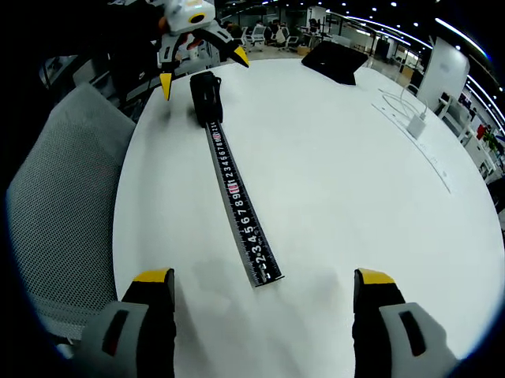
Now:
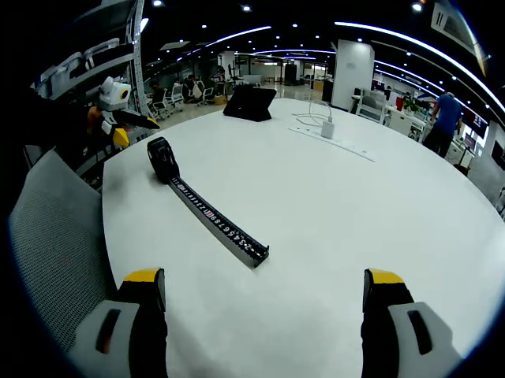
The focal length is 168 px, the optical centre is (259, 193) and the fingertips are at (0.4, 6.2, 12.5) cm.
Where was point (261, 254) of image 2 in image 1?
[271, 276]
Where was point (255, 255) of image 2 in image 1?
[262, 277]
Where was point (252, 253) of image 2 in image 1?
[260, 274]
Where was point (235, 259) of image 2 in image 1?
[240, 265]
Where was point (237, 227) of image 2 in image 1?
[259, 225]
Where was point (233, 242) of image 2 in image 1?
[244, 244]
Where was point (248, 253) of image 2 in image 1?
[255, 270]
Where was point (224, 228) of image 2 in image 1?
[242, 218]
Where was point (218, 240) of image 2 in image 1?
[231, 229]
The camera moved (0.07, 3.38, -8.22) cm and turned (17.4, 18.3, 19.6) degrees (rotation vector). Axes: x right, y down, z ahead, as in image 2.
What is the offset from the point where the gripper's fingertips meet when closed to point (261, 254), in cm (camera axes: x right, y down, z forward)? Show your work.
Match in image 1: (271, 276)
Lens distortion: small
With the camera's turn undone = (271, 276) rotated by (-17.4, -18.3, -19.6) degrees = (258, 351)
Disparity in y = 351 - 254 = 97 px
Pixels from centre = 351 - 193 = 158 px
Depth = (focal length · move down - pixels from centre · move ahead) / disparity = (168 · 3.38 - 158 · (-8.22)) / 97 = (567.84 - (-1298.76)) / 97 = 1866.6 / 97 = 19.2 cm
Right of the camera ≈ 0.3 cm
Down from the camera ≈ 7.4 cm
Offset = (right, down, depth) - fingertips = (0.3, 7.4, 19.2) - (0.4, 6.2, 12.5) = (-0.1, 1.2, 6.7) cm
Would closing now pinch that exact spot? no
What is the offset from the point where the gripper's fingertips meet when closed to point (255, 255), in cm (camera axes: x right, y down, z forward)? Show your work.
Match in image 1: (262, 277)
Lens distortion: small
With the camera's turn undone = (262, 277) rotated by (-17.4, -18.3, -19.6) degrees = (248, 359)
Disparity in y = 359 - 255 = 104 px
Pixels from centre = 359 - 193 = 166 px
Depth = (focal length · move down - pixels from centre · move ahead) / disparity = (168 · 3.38 - 166 · (-8.22)) / 104 = (567.84 - (-1364.52)) / 104 = 1932.36 / 104 = 18.6 cm
Right of the camera ≈ -0.5 cm
Down from the camera ≈ 7.3 cm
Offset = (right, down, depth) - fingertips = (-0.5, 7.3, 18.6) - (0.4, 6.2, 12.5) = (-0.9, 1.1, 6.1) cm
Would closing now pinch that exact spot? no
